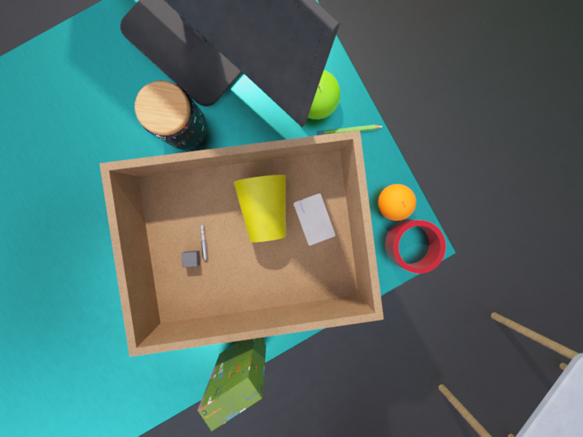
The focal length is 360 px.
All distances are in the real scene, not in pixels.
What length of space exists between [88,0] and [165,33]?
3.620 ft

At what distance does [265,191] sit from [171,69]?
293 millimetres

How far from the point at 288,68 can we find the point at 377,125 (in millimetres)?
316

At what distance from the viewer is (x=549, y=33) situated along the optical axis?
1.50 m

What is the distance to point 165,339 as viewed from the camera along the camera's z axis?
22.73 inches

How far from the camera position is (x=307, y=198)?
0.68 m

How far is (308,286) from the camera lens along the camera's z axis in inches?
26.87

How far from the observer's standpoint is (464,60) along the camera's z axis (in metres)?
1.50

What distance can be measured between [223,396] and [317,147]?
0.40 metres

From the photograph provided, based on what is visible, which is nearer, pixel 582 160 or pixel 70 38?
pixel 70 38

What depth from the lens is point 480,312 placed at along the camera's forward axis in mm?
1535

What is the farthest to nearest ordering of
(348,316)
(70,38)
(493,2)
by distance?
(493,2)
(70,38)
(348,316)

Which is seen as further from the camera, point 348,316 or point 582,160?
point 582,160

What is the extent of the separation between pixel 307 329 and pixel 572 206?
5.041ft

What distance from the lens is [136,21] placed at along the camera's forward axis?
0.65 m

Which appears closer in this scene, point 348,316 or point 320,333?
point 348,316

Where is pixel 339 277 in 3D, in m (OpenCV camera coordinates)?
(0.091, 0.111, 0.684)

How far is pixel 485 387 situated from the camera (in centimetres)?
154.7

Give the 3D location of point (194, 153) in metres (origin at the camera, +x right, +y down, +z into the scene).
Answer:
(-0.147, -0.100, 0.550)

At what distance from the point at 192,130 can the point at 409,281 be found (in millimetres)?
1217

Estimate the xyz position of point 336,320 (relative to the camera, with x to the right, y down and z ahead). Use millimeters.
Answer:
(71, 160, 568)

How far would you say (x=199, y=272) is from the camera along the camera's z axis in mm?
673

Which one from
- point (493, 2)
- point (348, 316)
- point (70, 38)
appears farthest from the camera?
point (493, 2)
